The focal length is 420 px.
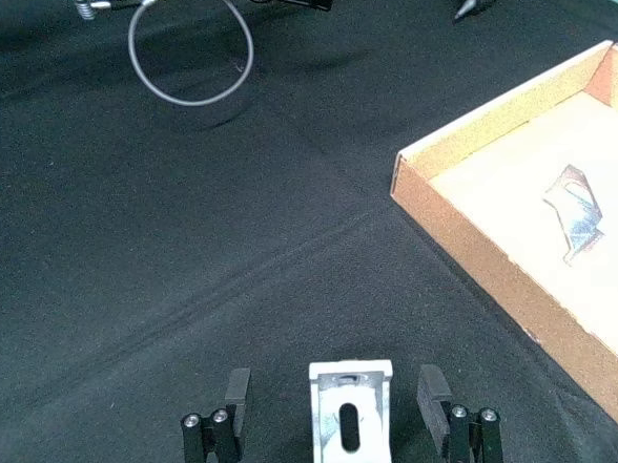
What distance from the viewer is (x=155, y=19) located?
388 mm

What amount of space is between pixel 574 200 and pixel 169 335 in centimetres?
26.6

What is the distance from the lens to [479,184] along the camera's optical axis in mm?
279

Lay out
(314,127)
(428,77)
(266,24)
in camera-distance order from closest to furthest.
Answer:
(314,127)
(428,77)
(266,24)

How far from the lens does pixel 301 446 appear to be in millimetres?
194

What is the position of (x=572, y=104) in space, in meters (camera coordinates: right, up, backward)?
(0.204, 0.099, -0.322)

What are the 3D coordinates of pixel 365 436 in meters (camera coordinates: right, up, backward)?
(0.026, -0.095, -0.190)

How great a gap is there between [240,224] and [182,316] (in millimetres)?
68

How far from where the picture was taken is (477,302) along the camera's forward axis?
23.3 centimetres

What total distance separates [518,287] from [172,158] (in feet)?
0.773

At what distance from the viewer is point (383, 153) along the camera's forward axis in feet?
0.976

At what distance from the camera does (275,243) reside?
256 mm

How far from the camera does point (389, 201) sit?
273mm

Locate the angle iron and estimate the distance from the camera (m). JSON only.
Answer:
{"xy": [349, 426], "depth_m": 0.192}

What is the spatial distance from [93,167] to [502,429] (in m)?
0.299

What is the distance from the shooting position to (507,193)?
0.903 ft

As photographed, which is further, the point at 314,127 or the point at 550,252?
the point at 314,127

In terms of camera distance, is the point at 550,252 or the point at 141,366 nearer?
the point at 141,366
